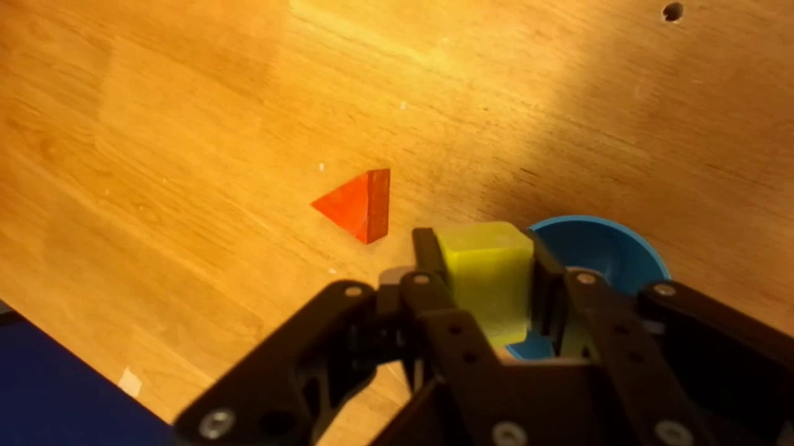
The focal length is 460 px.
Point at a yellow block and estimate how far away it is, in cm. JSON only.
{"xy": [490, 279], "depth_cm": 14.7}
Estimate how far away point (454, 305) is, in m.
0.113
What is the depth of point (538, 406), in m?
0.083
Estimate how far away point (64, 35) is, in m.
0.405
